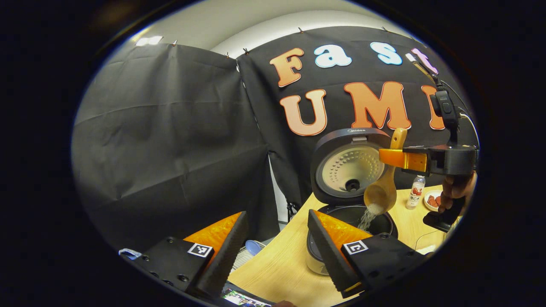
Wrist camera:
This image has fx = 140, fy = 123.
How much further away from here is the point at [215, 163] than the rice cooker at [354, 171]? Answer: 378 mm
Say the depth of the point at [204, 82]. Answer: 677 mm
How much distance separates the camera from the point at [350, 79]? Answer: 584 mm
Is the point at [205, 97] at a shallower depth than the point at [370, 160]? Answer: no
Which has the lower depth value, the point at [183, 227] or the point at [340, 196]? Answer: the point at [340, 196]
